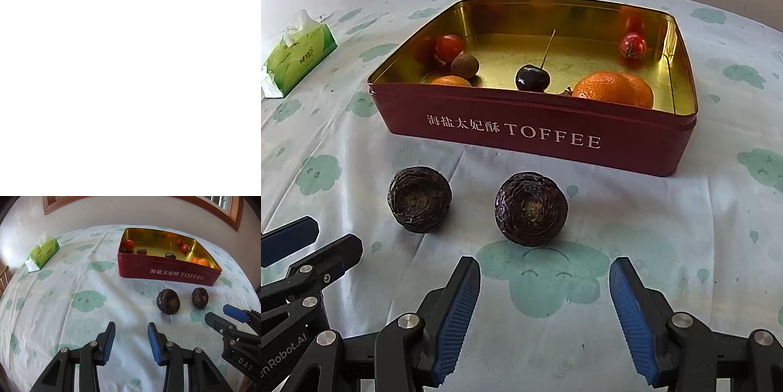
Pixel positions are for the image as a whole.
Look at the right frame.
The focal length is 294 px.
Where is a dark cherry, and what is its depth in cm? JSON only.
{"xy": [533, 79], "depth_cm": 22.0}
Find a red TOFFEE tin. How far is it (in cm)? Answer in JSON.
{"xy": [546, 136], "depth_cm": 18.2}
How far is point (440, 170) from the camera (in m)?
0.19
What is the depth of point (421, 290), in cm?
14.5
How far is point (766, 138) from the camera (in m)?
0.20
